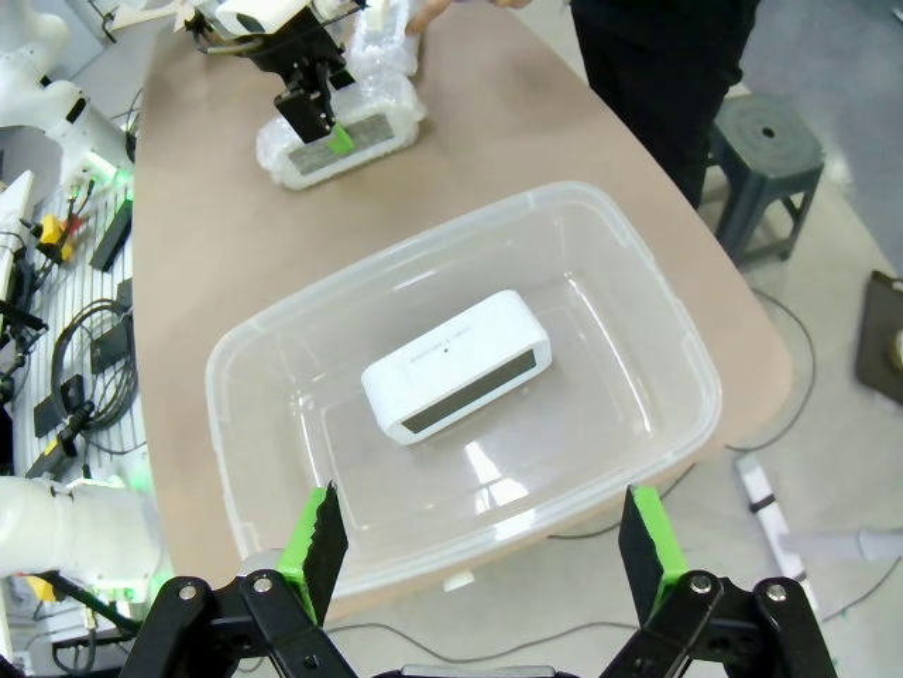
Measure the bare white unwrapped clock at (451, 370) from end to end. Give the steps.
Physical size ≈ 13.2 cm
Edges: (374, 415), (538, 321)
Apparent size = sqrt((538 - 374)^2 + (415 - 321)^2) = 189 px
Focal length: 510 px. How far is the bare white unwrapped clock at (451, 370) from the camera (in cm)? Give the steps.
Distance from the camera = focal length * physical size / apparent size = 510 * 13.2 / 189 = 35.6 cm
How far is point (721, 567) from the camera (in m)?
1.070
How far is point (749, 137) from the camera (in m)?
0.992
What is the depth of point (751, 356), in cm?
37.6
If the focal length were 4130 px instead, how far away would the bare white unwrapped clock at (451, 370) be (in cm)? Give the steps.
Distance from the camera = focal length * physical size / apparent size = 4130 * 13.2 / 189 = 288.4 cm
